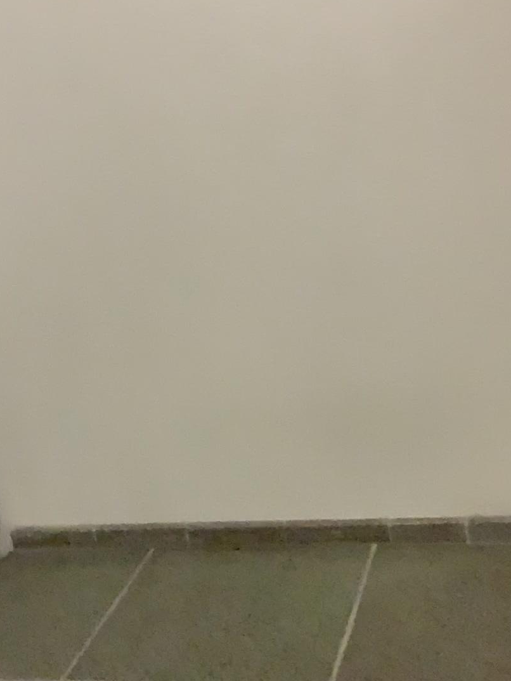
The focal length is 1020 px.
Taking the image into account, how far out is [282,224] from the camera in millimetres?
2624

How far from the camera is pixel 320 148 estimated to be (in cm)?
252

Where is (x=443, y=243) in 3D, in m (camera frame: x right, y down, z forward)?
(0.46, -0.24, 2.52)

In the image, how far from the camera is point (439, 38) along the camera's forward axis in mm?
2355

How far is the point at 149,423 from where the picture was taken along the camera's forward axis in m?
2.94

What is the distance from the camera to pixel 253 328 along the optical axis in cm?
275

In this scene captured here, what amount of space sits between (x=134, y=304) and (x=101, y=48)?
69 centimetres

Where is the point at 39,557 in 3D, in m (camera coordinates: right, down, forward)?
(-0.67, 0.67, 3.12)

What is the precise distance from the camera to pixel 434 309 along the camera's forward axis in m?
2.58

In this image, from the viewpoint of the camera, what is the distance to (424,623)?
7.95ft

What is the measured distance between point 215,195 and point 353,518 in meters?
0.97

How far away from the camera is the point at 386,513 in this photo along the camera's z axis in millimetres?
2819

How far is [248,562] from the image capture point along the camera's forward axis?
2.84 meters

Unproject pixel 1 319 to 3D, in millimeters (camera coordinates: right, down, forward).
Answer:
(-745, -62, 2966)

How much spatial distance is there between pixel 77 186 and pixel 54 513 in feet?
3.44
